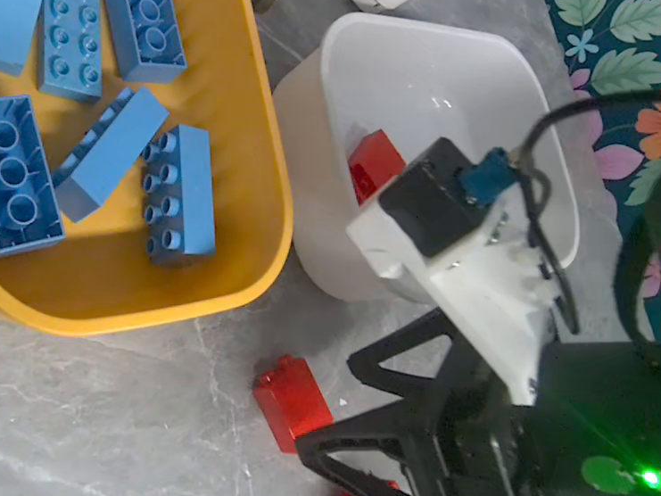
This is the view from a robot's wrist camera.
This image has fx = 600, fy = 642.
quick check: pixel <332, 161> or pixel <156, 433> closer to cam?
pixel <156, 433>
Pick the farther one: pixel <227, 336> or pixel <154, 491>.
pixel <227, 336>
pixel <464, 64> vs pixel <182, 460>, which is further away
pixel <464, 64>
